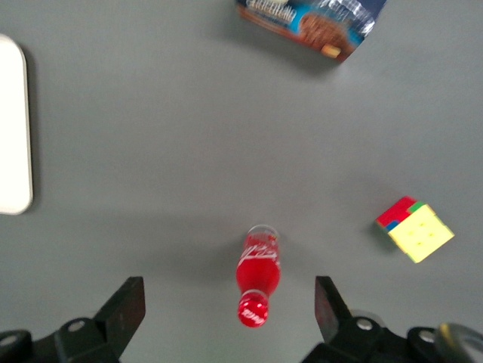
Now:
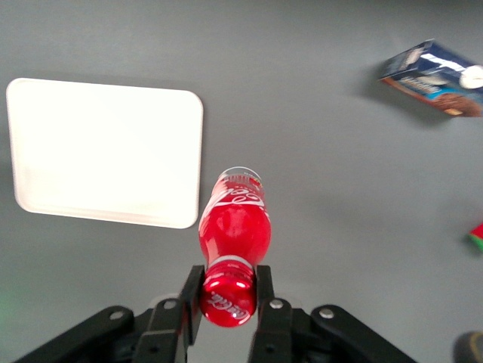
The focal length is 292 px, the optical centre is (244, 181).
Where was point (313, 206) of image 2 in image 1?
[170, 185]
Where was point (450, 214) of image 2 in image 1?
[349, 195]
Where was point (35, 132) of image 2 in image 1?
out of view
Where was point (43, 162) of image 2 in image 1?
out of view
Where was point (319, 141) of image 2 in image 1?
[170, 98]
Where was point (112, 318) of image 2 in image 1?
on the gripper
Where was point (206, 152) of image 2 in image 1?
[36, 116]
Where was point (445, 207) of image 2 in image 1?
[341, 185]
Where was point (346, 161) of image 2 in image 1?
[206, 125]
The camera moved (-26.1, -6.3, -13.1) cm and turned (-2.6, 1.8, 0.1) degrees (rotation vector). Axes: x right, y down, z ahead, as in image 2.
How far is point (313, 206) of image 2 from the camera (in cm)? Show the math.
Match in image 1: (170, 185)
Lens distortion: small
With the camera's turn undone = (170, 185) rotated by (2.6, -1.8, -0.1) degrees = (160, 172)
Shift in x = 160 - 313 = -153 px
Pixels from centre = 160 - 244 = -84 px
Depth = (focal length × move right - pixels from centre × move ahead) / shift = (292 × (-26.1) - (-84) × (-13.1)) / (-153) = (-7621.2 - 1100.4) / (-153) = -8721.6 / (-153) = 57.0 cm
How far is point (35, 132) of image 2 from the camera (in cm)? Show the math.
Match in image 1: out of view, so can't triangulate
Depth ≈ 56.6 cm
